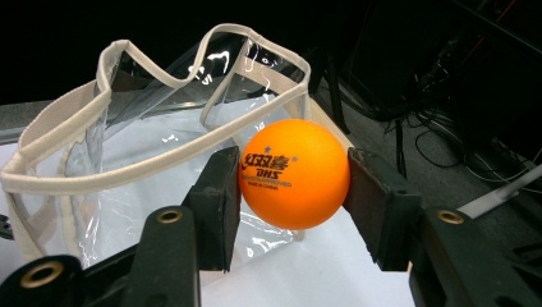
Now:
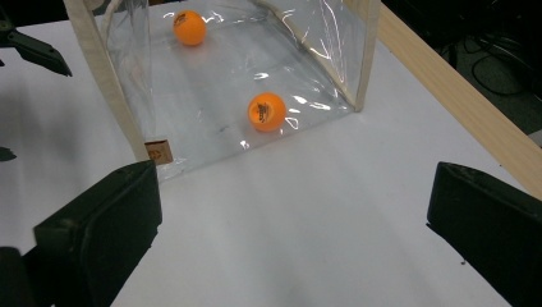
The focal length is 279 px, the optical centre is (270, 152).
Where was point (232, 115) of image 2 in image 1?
hidden
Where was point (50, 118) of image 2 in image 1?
out of view
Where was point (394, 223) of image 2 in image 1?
out of view
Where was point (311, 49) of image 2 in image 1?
hidden
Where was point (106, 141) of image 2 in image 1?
hidden
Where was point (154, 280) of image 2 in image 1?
out of view
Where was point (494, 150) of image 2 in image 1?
hidden
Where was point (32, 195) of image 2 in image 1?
out of view
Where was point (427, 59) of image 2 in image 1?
hidden
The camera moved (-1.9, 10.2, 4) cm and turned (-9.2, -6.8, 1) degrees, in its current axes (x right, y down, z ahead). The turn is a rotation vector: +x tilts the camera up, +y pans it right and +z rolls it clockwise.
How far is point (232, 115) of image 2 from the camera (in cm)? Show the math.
In image 1: hidden, so can't triangulate
Depth by eye ~ 31.0 cm
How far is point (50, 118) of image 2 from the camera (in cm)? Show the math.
In image 1: out of view, so can't triangulate
Depth by eye ~ 28.8 cm
